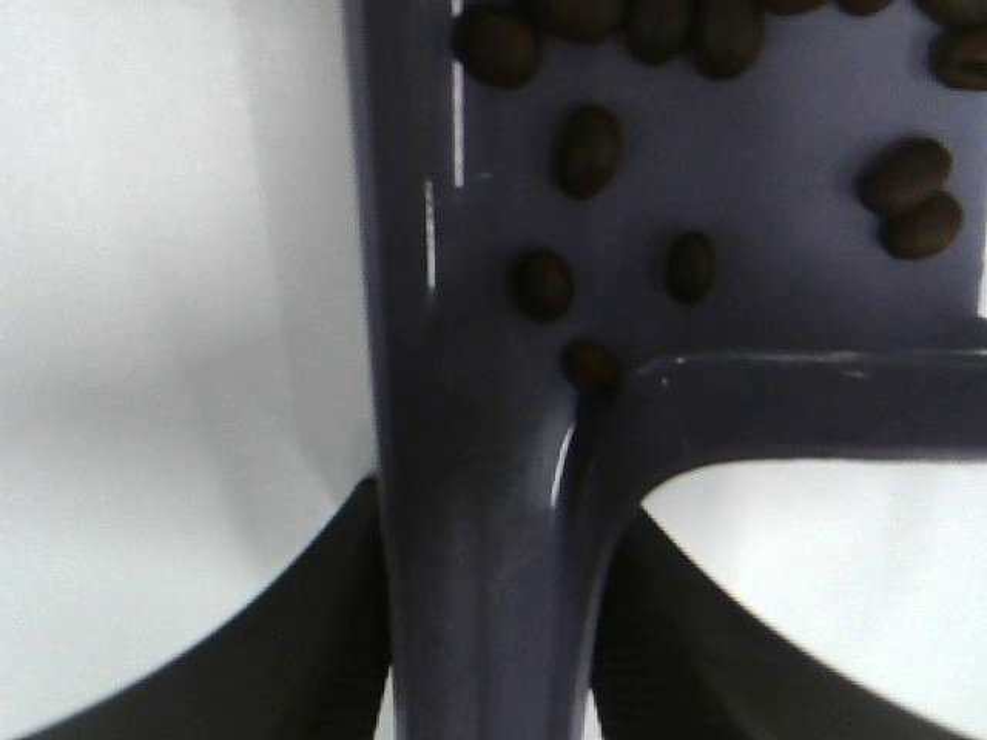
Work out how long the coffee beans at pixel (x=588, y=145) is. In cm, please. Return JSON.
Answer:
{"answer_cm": 1.2}
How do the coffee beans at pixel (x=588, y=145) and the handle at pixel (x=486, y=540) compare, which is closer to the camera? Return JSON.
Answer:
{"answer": "coffee beans"}
